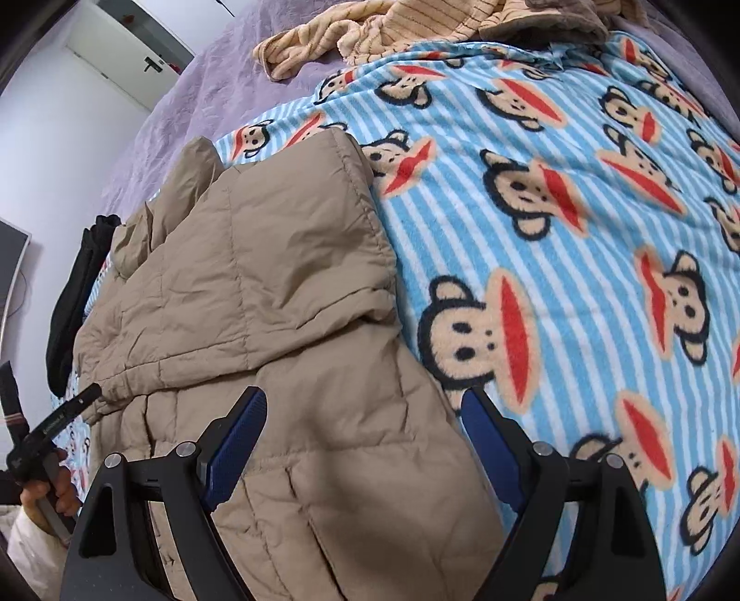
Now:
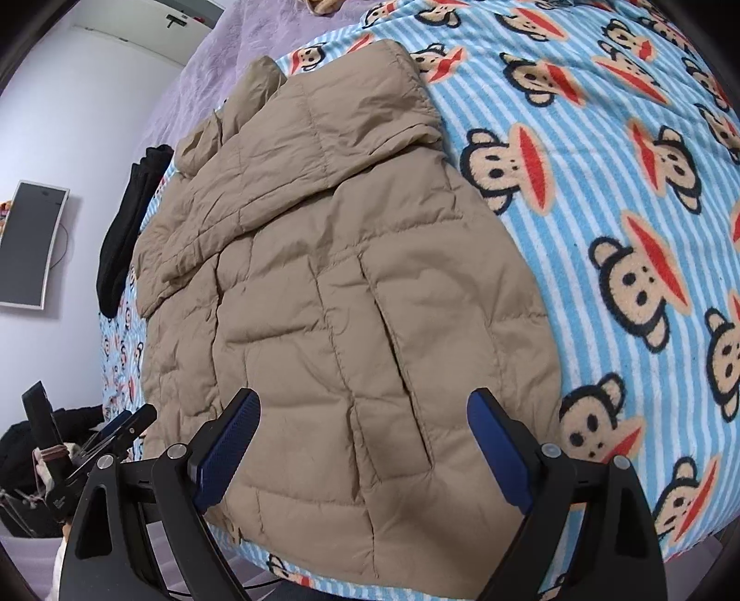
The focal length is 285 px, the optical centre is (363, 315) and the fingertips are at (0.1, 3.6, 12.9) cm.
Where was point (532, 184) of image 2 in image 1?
[511, 369]
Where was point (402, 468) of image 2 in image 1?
out of view
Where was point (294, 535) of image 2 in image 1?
out of view
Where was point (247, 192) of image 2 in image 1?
[165, 340]
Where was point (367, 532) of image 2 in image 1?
out of view
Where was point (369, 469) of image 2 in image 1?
out of view
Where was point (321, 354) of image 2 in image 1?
[257, 559]
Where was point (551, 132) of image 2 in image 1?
[545, 284]
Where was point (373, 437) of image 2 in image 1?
out of view
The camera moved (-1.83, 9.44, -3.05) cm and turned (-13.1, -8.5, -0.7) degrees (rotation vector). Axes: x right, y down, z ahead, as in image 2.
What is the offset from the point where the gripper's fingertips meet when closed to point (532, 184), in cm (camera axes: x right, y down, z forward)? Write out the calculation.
In image 1: (511, 369)
Lens distortion: too large to triangulate
Estimated depth ≈ 16.0 cm
Right of the camera ≈ 12.0 cm
Down from the camera ≈ -9.3 cm
Offset = (right, down, depth) - fingertips = (12.0, -9.3, 16.0) - (0.1, 3.6, 12.9) = (11.9, -12.9, 3.1) cm
Is that point where the fingertips would close? no
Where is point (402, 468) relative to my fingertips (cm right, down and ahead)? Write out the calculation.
In image 1: out of view, so can't triangulate
Estimated depth ≈ 15.0 cm
Right of the camera ≈ 2.3 cm
Down from the camera ≈ 9.1 cm
Offset = (right, down, depth) - fingertips = (2.3, 9.1, 15.0) - (0.1, 3.6, 12.9) = (2.2, 5.5, 2.1) cm
Is that point where the fingertips would close? no
